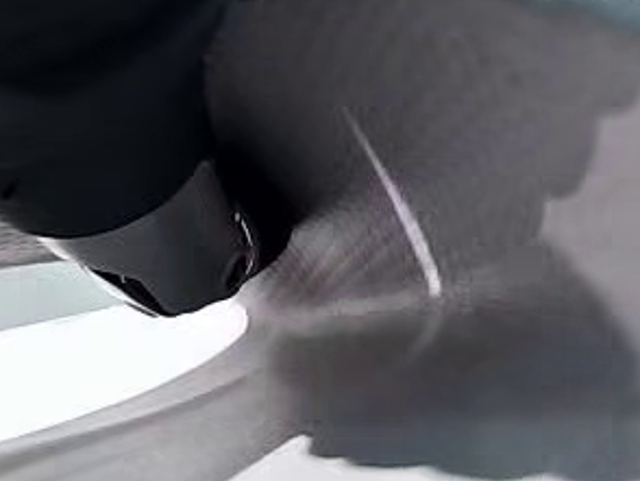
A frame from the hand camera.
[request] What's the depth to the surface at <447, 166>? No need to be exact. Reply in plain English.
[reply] Measured from the camera, the surface at <447, 166> is 9 cm away.
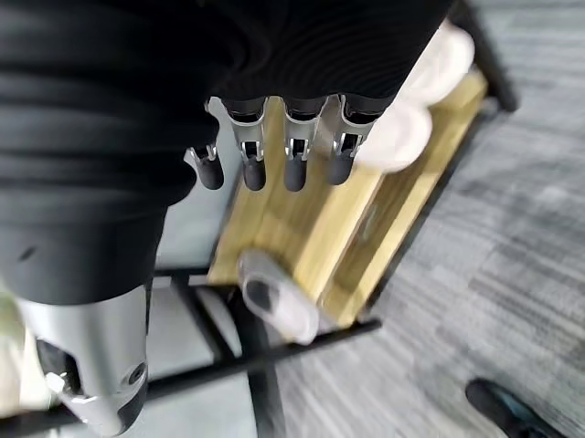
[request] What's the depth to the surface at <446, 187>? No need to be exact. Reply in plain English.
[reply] Measured from the camera, the surface at <446, 187> is 64 cm away.
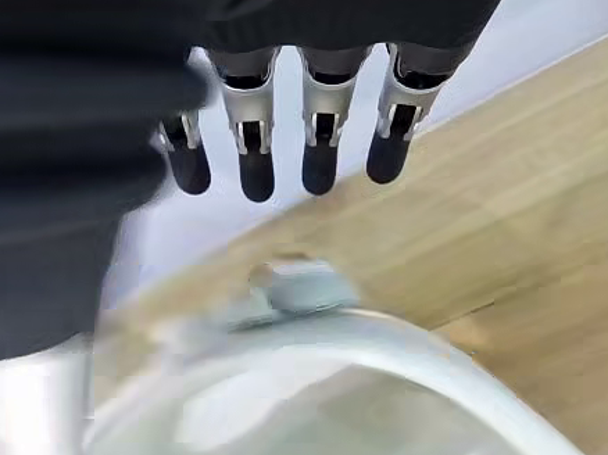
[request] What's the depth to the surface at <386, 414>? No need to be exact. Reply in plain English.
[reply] Measured from the camera, the surface at <386, 414> is 14 cm away.
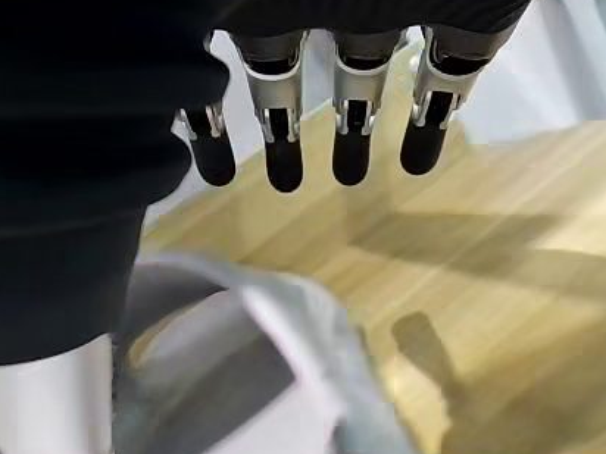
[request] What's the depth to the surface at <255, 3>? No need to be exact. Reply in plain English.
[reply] Measured from the camera, the surface at <255, 3> is 7 cm away.
